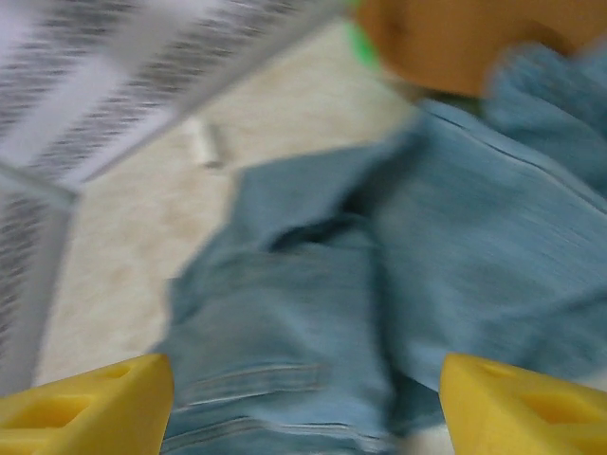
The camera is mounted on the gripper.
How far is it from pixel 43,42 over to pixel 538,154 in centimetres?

~66.9 centimetres

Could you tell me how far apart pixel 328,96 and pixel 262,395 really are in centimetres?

Around 36.0 centimetres.

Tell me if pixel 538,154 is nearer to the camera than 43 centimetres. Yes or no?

Yes.

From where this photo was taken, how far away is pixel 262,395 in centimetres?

Around 32.2 centimetres.

